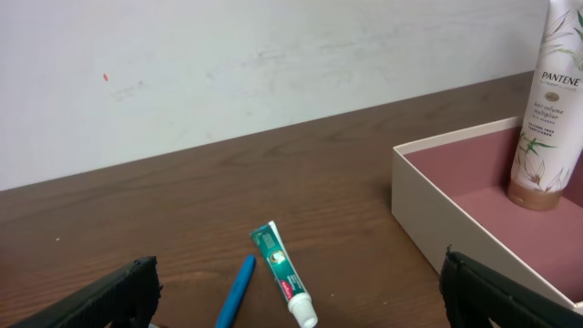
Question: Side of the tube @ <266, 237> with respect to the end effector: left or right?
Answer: left

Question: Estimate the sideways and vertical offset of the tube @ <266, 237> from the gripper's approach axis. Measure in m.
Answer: left by 0.030 m / down by 0.148 m

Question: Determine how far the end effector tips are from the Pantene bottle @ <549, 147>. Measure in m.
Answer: roughly 0.313 m

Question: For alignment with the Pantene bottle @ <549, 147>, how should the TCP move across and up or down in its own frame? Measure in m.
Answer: right by 0.246 m / down by 0.037 m

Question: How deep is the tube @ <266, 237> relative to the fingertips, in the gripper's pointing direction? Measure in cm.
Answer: roughly 19.2 cm

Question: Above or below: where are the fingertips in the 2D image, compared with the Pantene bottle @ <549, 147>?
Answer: below

